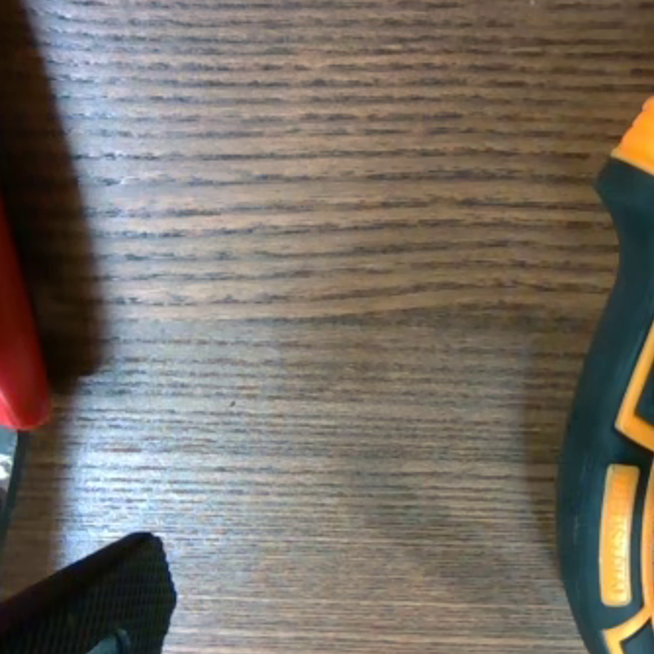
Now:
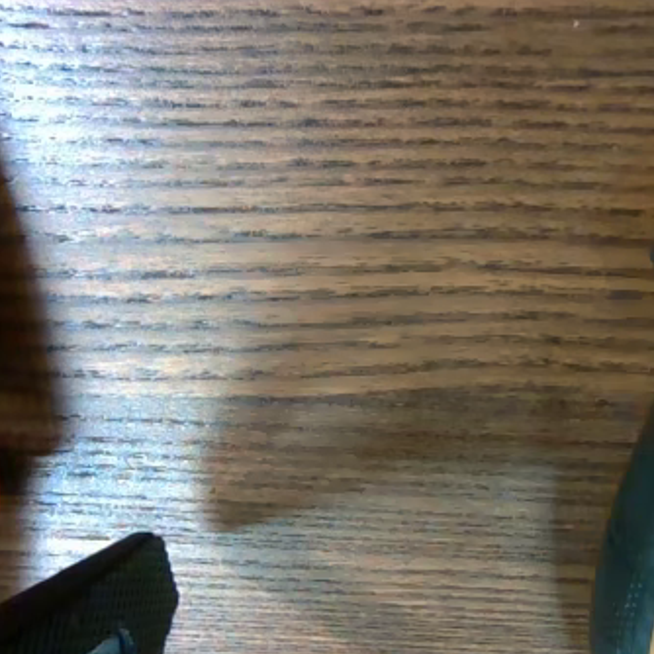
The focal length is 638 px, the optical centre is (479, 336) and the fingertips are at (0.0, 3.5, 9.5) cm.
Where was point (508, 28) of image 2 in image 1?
[478, 5]
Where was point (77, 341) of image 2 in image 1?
[119, 272]
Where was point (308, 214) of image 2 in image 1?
[317, 159]
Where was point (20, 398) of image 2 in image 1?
[69, 324]
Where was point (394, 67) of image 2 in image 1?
[387, 37]
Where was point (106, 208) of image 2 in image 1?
[148, 156]
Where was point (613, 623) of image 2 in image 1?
[572, 495]
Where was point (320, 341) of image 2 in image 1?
[326, 268]
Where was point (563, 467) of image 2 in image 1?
[531, 376]
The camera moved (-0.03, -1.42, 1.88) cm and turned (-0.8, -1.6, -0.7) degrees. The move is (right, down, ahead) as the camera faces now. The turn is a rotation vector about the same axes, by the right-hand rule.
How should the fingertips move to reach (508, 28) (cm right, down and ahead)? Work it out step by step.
Match in image 1: (478, 5)
Lens distortion: small
With the camera's turn undone = (478, 5) rotated by (0.8, 1.6, 0.7) degrees = (500, -6)
Parallax in y = -6 - 28 = -34 px
Pixels from centre = -6 - 336 = -342 px
Depth = (focal length * move down - pixels from centre * move ahead) / parallax = (638 * (-1.42) - (-342) * 1.88) / (-34) = (-905.96 - (-642.96)) / (-34) = -263 / (-34) = 7.7 cm
Right of the camera = (x - centre x) * depth / focal length = (508 - 479) * 7.7 / 638 = 0.4 cm
Down from the camera = (y - centre y) * depth / focal length = (28 - 336) * 7.7 / 638 = -3.7 cm
Offset = (right, down, depth) - fingertips = (0.4, -3.7, 7.7) - (0.0, 3.5, 9.5) = (0.4, -7.2, -1.8) cm
Would closing now pinch that exact spot? no
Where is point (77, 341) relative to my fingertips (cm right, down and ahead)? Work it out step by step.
Match in image 1: (119, 272)
Lens distortion: small
With the camera's turn undone = (119, 272) rotated by (0.8, 1.6, 0.7) degrees = (142, 260)
Parallax in y = 260 - 341 = -81 px
Pixels from centre = 260 - 336 = -76 px
Depth = (focal length * move down - pixels from centre * move ahead) / parallax = (638 * (-1.42) - (-76) * 1.88) / (-81) = (-905.96 - (-142.88)) / (-81) = -763.08 / (-81) = 9.4 cm
Right of the camera = (x - centre x) * depth / focal length = (77 - 479) * 9.4 / 638 = -5.9 cm
Down from the camera = (y - centre y) * depth / focal length = (341 - 336) * 9.4 / 638 = 0.1 cm
Offset = (right, down, depth) - fingertips = (-5.9, 0.1, 9.4) - (0.0, 3.5, 9.5) = (-5.9, -3.4, -0.1) cm
Would closing now pinch that exact spot? no
